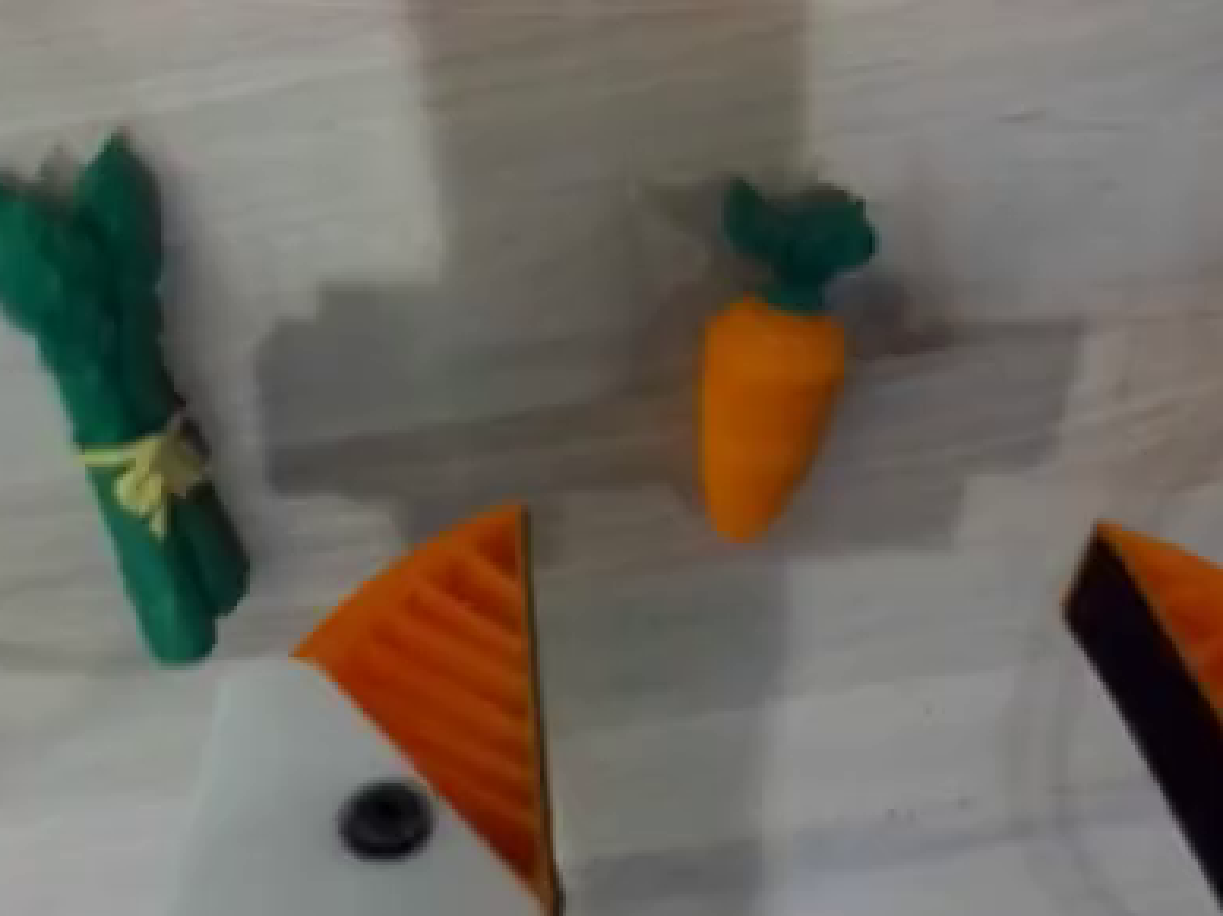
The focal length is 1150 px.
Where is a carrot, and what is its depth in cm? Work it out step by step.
Location: (775, 345)
Endpoints: (752, 539), (805, 195)
Apparent size = √((805 − 752)² + (539 − 195)²) = 348 px
Real size ≈ 6.9 cm
Distance from the camera = focal length × real size ÷ apparent size = 1150 × 6.9 ÷ 348 = 22.8 cm
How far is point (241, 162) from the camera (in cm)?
22.4
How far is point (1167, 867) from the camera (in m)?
0.323
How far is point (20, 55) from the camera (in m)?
0.212
